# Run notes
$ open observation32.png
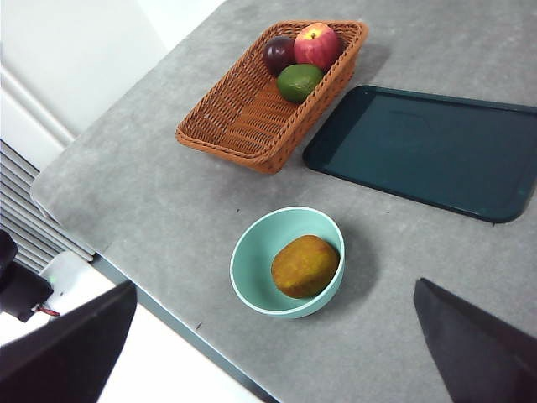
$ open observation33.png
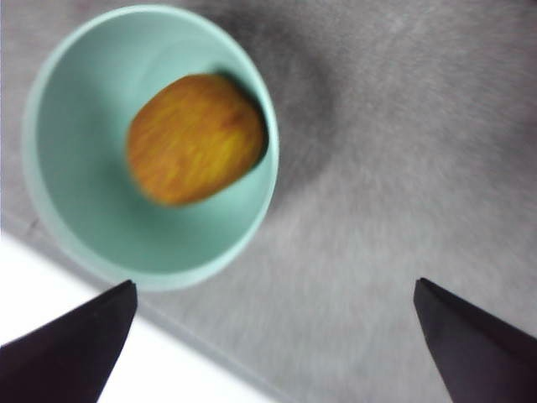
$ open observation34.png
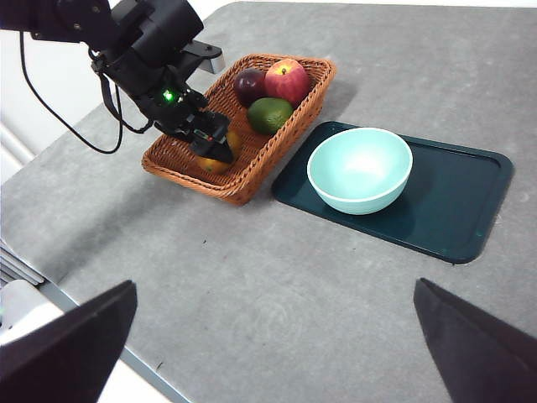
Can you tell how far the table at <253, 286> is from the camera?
43.9cm.
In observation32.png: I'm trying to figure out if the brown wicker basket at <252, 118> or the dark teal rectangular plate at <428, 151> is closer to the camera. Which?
The dark teal rectangular plate.
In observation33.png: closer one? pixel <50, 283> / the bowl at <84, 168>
The bowl at <84, 168>.
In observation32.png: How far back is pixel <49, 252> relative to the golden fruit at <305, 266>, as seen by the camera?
118.3cm.
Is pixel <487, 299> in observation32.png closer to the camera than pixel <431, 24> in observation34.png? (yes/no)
Yes.
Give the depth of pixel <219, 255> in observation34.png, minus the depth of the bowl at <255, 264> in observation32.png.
6.6cm.
